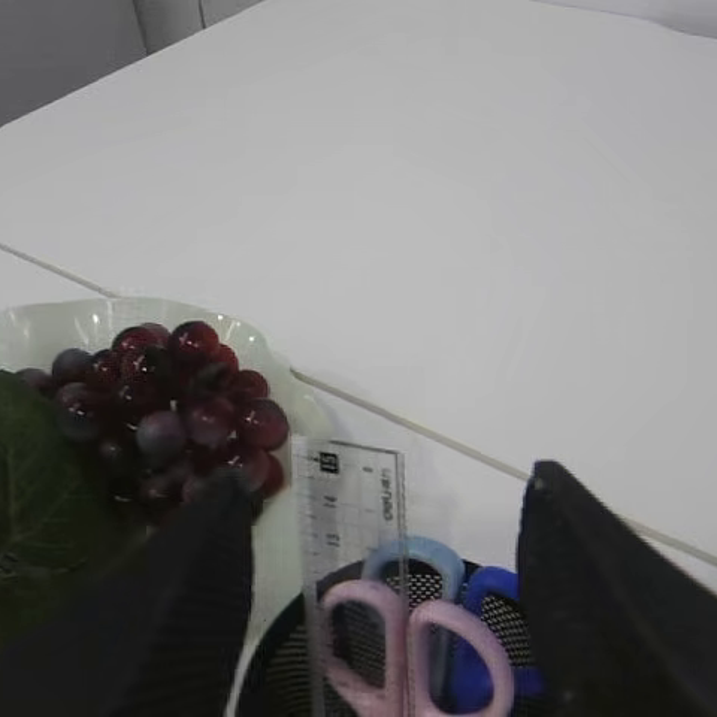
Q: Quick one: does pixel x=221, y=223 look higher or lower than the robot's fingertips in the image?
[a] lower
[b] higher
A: b
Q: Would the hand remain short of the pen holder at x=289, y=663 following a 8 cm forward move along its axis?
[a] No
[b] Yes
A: a
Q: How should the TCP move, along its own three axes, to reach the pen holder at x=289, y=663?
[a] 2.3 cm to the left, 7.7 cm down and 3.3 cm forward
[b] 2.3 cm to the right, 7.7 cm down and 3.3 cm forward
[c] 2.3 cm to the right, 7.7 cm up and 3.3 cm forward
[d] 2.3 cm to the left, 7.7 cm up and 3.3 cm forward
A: a
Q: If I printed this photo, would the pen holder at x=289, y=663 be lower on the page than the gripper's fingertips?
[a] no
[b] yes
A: b
